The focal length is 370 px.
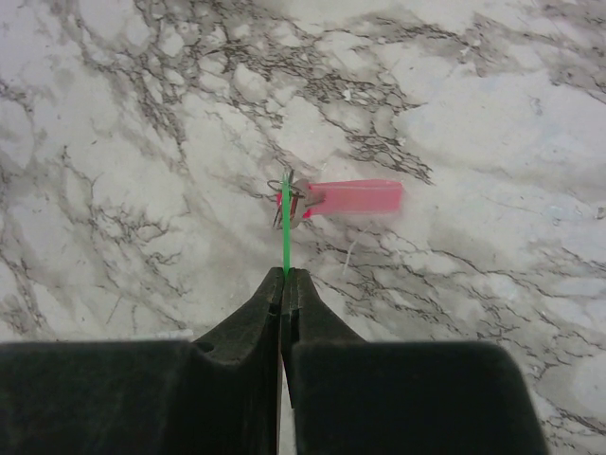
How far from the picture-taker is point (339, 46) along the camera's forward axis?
0.287 m

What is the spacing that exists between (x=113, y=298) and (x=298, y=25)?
0.923 ft

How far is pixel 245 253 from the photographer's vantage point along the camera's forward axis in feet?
0.968

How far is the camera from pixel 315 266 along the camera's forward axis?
0.278m

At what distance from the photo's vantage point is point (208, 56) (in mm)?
321

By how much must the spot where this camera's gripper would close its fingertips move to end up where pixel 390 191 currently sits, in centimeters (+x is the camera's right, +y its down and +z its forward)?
(6.8, -4.5, 11.6)

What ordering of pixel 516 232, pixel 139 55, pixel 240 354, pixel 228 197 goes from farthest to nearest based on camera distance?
pixel 139 55 > pixel 228 197 > pixel 516 232 > pixel 240 354

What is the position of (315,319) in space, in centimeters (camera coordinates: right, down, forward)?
(0.3, 2.2, 9.2)

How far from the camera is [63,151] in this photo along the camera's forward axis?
14.20 inches

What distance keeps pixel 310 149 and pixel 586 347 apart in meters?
0.223

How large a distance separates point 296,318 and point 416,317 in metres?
0.183

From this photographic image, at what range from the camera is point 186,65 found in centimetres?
32.7

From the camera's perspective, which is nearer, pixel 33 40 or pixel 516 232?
pixel 516 232

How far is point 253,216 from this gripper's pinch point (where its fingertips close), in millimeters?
153

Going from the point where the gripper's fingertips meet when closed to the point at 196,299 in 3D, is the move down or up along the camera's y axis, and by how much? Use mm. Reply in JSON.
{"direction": "down", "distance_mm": 39}

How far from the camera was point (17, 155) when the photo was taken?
0.379 metres

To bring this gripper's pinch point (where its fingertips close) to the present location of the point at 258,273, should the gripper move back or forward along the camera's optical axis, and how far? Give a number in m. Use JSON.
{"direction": "forward", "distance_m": 0.141}

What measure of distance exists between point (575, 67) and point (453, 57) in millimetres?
76

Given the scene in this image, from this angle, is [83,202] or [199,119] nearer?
[199,119]

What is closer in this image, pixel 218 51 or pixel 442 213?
pixel 442 213

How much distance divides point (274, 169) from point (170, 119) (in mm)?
111

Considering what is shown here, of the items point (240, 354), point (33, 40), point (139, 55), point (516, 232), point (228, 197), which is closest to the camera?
point (240, 354)

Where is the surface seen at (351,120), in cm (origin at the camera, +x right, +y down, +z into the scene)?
(3.5, -8.1, 27.9)

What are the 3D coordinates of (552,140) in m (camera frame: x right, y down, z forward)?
(0.161, -0.057, 0.239)

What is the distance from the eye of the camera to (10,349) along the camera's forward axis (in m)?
0.035

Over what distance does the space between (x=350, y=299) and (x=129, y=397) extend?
24.4cm

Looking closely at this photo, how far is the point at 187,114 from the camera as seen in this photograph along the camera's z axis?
0.322 m
